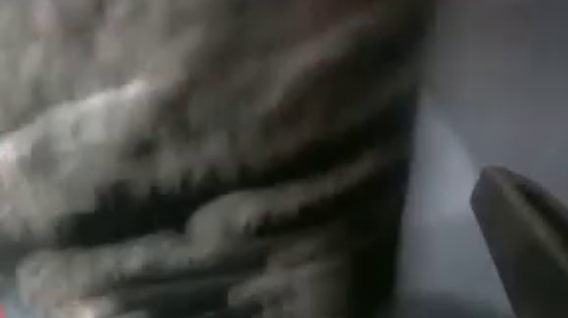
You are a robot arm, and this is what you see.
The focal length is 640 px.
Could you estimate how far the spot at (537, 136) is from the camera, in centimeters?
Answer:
Maybe 24.2cm.
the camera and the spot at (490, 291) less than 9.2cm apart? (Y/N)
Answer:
N
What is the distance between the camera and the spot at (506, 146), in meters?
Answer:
0.239m from the camera.
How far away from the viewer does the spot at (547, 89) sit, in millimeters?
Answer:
Maybe 258mm.
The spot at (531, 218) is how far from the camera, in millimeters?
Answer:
The camera is 110mm from the spot at (531, 218).
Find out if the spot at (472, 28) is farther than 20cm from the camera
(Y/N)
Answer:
Y
